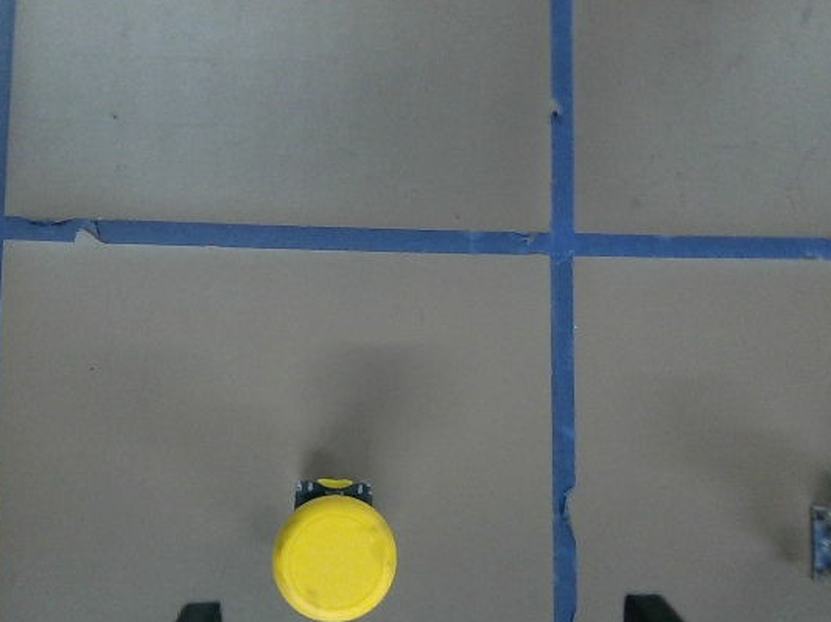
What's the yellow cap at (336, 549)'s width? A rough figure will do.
Roughly 4 centimetres

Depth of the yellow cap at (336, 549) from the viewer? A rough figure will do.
Roughly 23 centimetres

